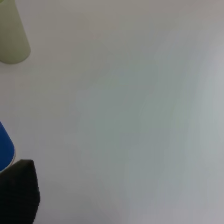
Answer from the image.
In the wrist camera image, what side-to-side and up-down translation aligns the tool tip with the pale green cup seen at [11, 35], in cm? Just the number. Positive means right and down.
-19.6, -2.3
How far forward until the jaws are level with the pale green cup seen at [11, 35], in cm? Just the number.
31.5
